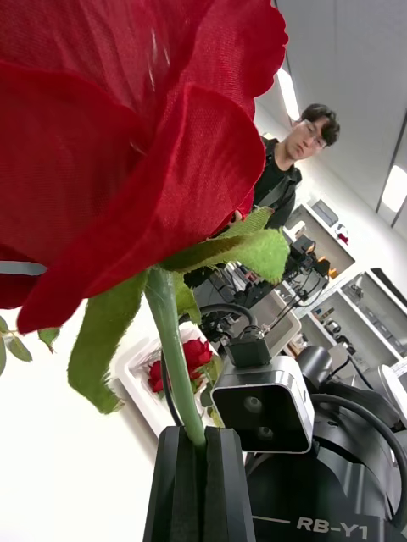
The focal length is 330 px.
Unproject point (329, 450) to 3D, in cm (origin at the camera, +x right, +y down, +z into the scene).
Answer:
(6.8, 9.6, 17.6)

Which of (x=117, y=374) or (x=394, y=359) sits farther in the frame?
(x=394, y=359)

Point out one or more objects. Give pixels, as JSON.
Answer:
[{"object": "red flower", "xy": [191, 355]}]

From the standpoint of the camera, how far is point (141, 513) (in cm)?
48.9

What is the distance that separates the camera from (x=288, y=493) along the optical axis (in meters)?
0.159

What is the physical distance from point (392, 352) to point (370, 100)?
336.0 cm

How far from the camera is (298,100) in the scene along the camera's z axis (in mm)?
4715

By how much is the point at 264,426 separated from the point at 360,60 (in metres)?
4.007

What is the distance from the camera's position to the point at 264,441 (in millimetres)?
159

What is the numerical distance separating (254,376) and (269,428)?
0.082 ft

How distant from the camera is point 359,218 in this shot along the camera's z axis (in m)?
5.229

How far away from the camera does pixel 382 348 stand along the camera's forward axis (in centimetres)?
476.1

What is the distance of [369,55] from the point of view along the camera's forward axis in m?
3.064

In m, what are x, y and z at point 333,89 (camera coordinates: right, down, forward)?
(1.554, -2.148, 3.879)

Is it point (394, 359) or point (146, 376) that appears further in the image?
point (394, 359)

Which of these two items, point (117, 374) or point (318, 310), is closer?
point (117, 374)

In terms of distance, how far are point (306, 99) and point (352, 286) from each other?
9.035ft

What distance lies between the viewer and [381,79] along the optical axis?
315.0 cm
